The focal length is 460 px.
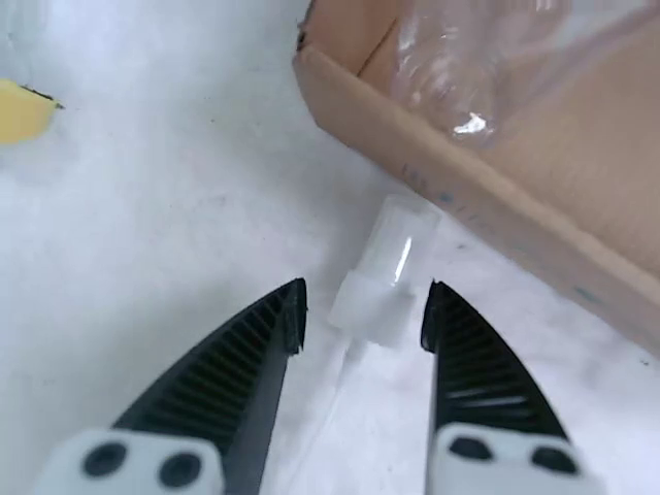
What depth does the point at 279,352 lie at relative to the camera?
11.6 cm

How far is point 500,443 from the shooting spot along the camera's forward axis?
7.9 cm

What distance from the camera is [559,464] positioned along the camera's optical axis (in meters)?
0.075

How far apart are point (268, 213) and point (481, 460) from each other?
10.7 cm

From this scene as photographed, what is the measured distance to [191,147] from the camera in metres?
0.163

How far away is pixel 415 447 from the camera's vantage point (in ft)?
0.491

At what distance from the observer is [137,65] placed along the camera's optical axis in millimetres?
167

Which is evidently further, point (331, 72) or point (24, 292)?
point (24, 292)

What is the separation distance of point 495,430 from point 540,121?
0.111 m

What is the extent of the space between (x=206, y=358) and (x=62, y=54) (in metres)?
0.138

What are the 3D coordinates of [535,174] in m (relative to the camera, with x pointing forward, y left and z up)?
(0.154, -0.064, 0.024)

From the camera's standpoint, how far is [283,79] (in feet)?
0.534

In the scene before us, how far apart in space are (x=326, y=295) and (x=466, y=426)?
0.080 metres

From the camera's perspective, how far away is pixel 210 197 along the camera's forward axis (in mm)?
162

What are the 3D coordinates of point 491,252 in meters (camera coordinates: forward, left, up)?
(0.152, -0.049, -0.001)

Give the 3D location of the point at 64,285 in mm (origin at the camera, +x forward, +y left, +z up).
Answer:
(164, 97, -13)

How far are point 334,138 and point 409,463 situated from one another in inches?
4.32

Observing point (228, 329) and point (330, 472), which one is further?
point (330, 472)

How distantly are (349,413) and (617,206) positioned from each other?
0.361 feet

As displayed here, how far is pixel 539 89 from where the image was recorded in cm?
15.6
